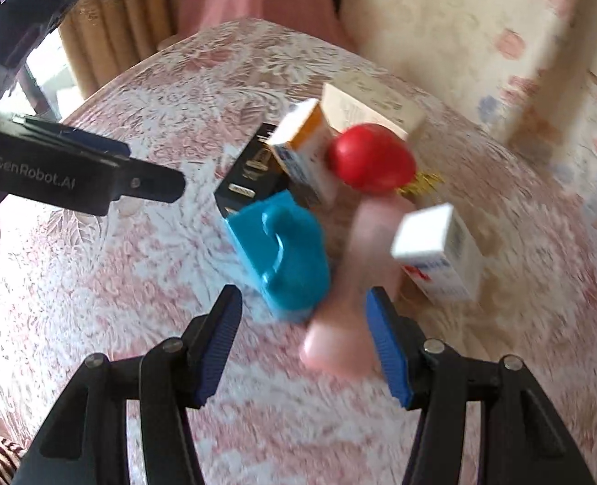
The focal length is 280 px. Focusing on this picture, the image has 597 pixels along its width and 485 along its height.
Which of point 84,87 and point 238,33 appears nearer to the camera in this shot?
point 238,33

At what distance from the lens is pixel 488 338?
0.631 feet

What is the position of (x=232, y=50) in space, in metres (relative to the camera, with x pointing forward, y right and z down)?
(0.349, -0.103, -0.290)

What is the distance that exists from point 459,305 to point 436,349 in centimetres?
16.3

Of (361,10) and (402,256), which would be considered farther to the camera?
(361,10)

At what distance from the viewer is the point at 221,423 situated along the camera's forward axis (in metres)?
0.168

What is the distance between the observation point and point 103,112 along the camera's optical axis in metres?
0.292

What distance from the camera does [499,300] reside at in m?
0.206

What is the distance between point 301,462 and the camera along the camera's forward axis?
6.16 inches

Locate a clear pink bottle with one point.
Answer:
(359, 283)

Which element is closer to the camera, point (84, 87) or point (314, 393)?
point (314, 393)

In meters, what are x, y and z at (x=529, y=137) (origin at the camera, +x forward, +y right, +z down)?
(0.392, 0.462, -0.199)

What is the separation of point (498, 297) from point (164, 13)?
42.42 inches

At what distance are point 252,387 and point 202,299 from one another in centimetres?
7.6

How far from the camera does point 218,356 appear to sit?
8.7 cm

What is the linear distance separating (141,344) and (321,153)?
0.662 feet

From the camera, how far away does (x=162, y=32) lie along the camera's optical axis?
0.653 meters

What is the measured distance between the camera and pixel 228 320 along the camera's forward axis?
0.099 metres
